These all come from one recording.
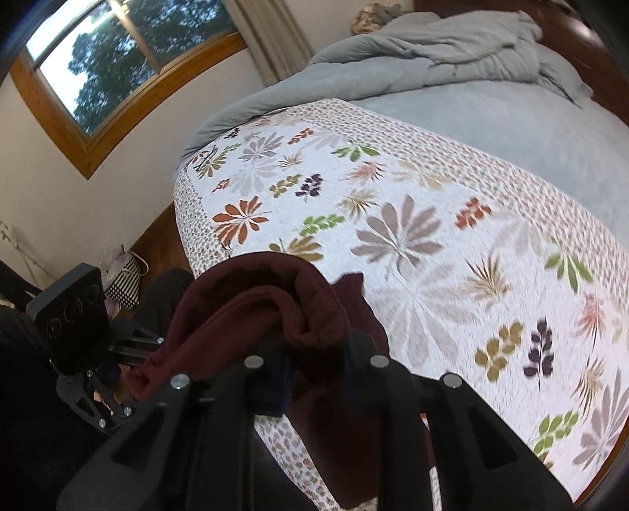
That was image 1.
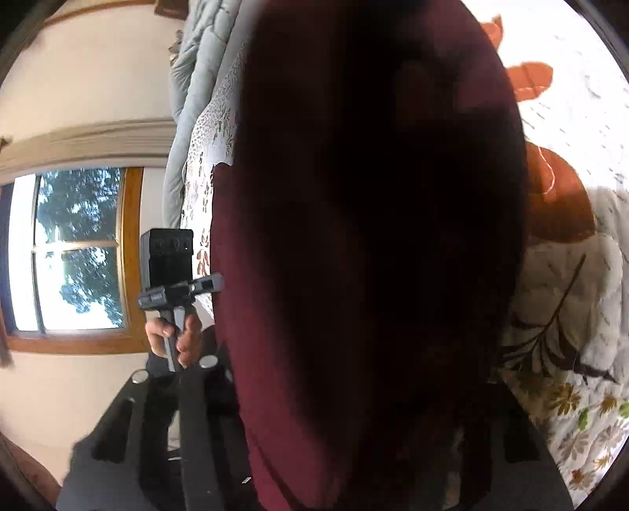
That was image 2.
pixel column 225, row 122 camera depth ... 53.5 centimeters.
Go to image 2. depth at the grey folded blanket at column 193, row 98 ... 74.7 centimeters.
